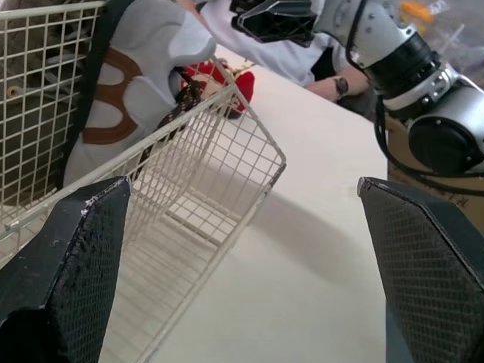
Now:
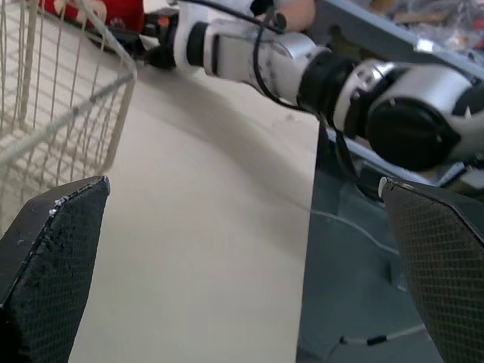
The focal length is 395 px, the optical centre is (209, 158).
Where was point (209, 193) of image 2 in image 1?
[310, 247]
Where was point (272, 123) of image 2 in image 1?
[350, 188]
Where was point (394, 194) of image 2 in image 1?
on the gripper
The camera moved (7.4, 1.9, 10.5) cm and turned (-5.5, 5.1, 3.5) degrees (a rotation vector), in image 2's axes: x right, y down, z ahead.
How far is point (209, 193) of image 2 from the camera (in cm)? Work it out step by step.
Match in image 1: (310, 247)
Lens distortion: small
Without the rotation = (310, 247) rotated by (5.5, -5.1, -3.5) degrees = (276, 202)
Shift in x = 276 - 209 = 67 px
Pixels from centre = 276 - 209 = 67 px
Depth = (focal length * move right - pixels from centre * move ahead) / shift = (395 * 7.4 - 67 * 10.5) / 67 = (2923 - 703.5) / 67 = 2219.5 / 67 = 33.1 cm
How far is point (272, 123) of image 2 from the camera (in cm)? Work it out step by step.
Match in image 1: (350, 188)
Lens distortion: small
Without the rotation = (350, 188) rotated by (5.5, -5.1, -3.5) degrees = (312, 142)
Shift in x = 312 - 272 = 40 px
Pixels from centre = 312 - 209 = 103 px
Depth = (focal length * move right - pixels from centre * move ahead) / shift = (395 * 7.4 - 103 * 10.5) / 40 = (2923 - 1081.5) / 40 = 1841.5 / 40 = 46.0 cm
